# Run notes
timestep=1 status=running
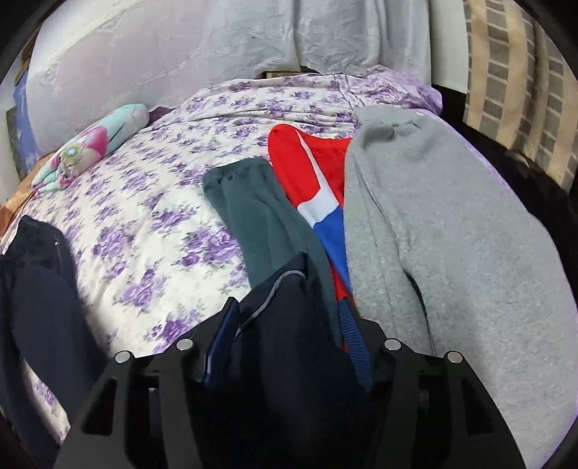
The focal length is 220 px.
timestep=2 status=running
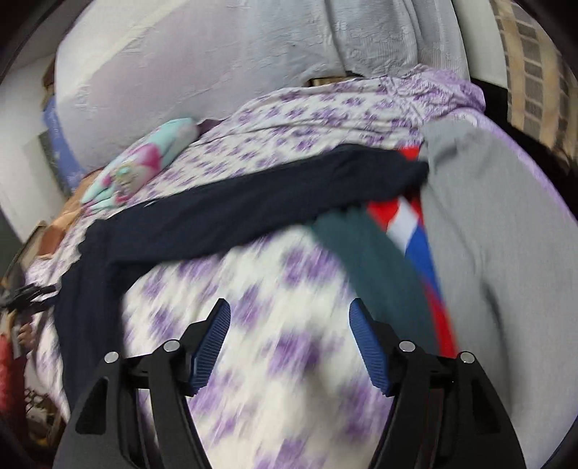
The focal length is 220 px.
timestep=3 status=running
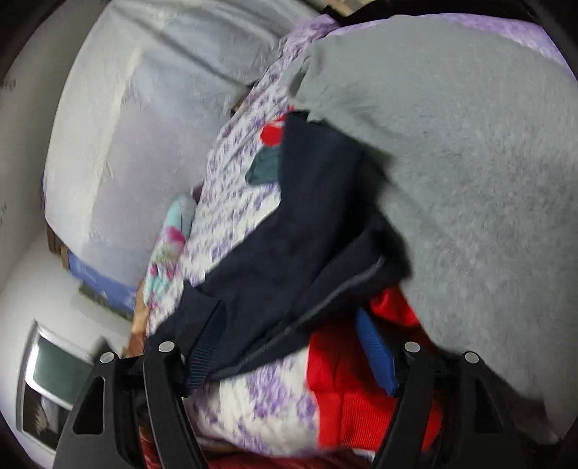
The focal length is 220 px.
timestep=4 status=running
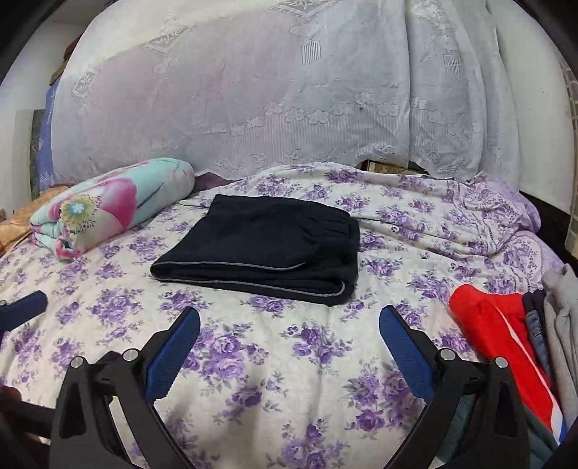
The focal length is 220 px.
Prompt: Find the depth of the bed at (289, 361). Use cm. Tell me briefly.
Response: I'd estimate 16.8 cm.

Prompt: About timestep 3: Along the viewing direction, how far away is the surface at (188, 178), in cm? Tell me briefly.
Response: Around 95.4 cm.

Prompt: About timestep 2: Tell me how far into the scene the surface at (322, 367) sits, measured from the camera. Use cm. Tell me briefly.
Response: 14.2 cm.

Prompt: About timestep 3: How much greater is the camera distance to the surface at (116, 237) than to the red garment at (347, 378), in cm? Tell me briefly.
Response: 94.0 cm.

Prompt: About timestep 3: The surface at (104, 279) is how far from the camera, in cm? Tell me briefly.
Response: About 131.0 cm.

